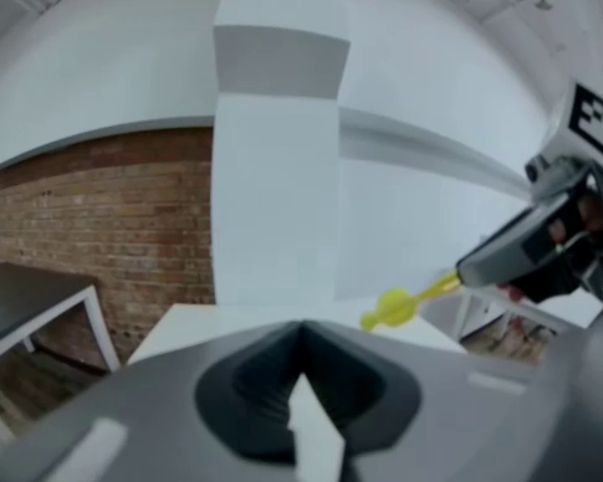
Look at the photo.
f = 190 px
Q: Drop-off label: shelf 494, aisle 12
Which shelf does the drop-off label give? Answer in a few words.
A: Shelf 494
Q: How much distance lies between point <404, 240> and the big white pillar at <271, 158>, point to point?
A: 29.7 inches
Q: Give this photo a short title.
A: Gripper view of a white room
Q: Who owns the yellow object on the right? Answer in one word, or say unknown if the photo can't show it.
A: Unknown
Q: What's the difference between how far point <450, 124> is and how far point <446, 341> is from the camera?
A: 10.9 inches
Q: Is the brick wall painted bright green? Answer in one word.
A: No
